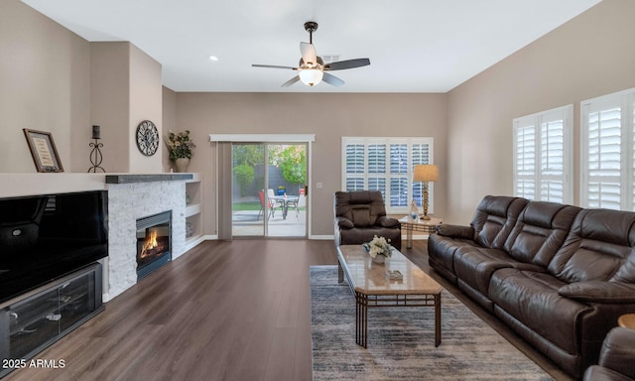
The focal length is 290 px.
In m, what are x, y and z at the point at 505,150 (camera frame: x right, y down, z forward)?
(2.89, -0.62, 4.39)

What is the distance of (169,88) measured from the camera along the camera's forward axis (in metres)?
5.80

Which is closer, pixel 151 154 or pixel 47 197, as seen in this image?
pixel 47 197

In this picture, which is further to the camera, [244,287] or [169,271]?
[169,271]

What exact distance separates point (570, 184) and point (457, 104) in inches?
116

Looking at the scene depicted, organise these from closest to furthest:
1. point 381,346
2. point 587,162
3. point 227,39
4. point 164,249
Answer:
point 381,346, point 587,162, point 227,39, point 164,249

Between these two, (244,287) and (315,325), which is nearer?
(315,325)

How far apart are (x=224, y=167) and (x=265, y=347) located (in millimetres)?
4468

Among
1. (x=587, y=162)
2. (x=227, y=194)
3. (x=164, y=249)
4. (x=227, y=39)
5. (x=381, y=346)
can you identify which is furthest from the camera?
(x=227, y=194)

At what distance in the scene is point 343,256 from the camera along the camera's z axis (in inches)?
128

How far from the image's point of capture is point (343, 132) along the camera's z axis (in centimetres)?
616

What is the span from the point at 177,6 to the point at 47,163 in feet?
7.14

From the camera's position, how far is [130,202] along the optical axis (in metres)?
3.64

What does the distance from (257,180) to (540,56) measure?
5098mm

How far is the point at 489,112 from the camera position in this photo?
4746mm

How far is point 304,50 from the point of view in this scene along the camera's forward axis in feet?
9.95

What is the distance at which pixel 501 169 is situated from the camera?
4.48 meters

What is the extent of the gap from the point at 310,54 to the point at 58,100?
2980 mm

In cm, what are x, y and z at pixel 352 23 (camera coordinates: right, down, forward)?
(41, -195, 333)

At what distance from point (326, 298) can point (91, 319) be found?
2.35 meters

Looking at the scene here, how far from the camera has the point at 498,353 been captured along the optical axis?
2201 millimetres

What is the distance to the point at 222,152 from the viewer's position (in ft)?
20.1

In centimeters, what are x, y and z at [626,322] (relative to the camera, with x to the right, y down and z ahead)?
(172, 74, 159)
